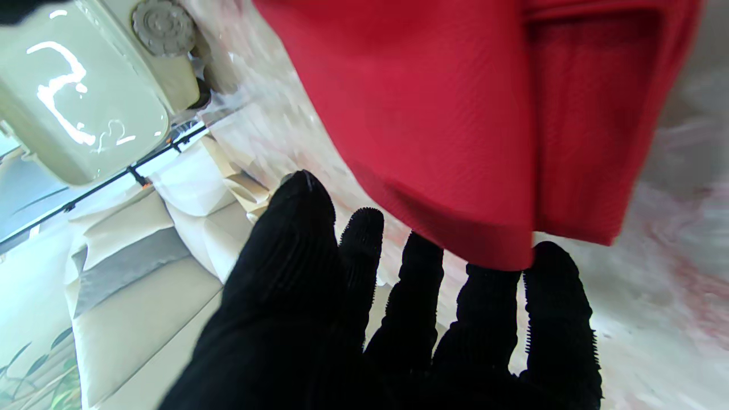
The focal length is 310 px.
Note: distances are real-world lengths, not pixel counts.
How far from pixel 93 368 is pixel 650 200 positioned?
62.0cm

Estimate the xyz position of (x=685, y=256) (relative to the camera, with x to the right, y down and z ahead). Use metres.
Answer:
(0.113, 0.017, 0.109)

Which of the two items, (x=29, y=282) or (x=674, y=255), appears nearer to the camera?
(x=674, y=255)

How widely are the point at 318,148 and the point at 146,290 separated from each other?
45.7 centimetres

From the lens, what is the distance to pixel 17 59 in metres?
0.401

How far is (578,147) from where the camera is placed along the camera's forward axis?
9.9 cm

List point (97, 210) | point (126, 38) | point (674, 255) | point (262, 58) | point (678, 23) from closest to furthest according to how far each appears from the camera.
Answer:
point (678, 23)
point (674, 255)
point (262, 58)
point (126, 38)
point (97, 210)

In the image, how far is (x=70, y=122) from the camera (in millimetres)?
452

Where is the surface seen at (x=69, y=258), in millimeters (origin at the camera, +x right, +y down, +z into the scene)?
(-631, 102, 647)

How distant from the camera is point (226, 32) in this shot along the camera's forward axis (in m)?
0.275

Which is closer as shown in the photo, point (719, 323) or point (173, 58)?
point (719, 323)

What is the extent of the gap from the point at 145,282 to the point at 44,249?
0.372 meters

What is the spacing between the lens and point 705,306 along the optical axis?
114 millimetres

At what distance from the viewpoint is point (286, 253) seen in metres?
0.065

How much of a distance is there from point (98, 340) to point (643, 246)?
2.117 feet

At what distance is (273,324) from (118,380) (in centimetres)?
51.9

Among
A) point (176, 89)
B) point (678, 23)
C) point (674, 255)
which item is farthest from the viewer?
point (176, 89)

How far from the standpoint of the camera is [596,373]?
0.094 metres

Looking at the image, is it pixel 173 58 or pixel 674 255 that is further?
pixel 173 58

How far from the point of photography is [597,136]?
95mm

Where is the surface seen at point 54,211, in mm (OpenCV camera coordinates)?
(-1370, 6, 1336)

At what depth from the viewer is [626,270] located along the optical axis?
0.431 feet

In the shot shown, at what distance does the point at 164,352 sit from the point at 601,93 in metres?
0.548
